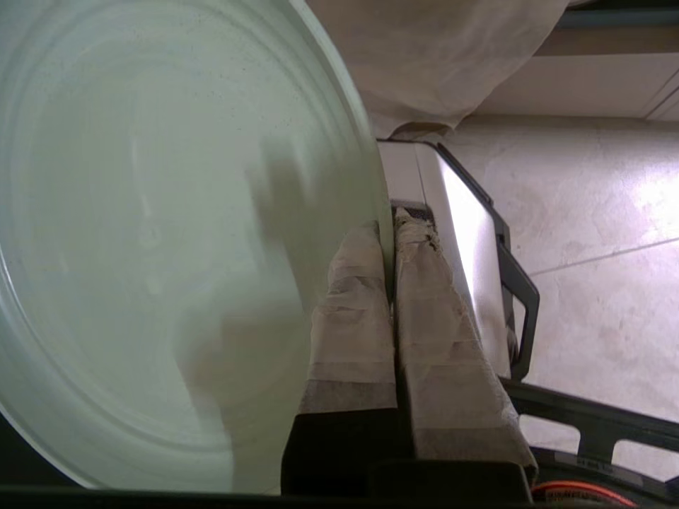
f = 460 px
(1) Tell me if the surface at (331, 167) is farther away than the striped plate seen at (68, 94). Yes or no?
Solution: This photo doesn't show any striped plate.
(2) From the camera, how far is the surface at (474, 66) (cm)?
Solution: approximately 48.1 cm
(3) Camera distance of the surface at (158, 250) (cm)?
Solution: approximately 19.4 cm
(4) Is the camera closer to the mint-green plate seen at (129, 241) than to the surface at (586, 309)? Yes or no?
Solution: yes
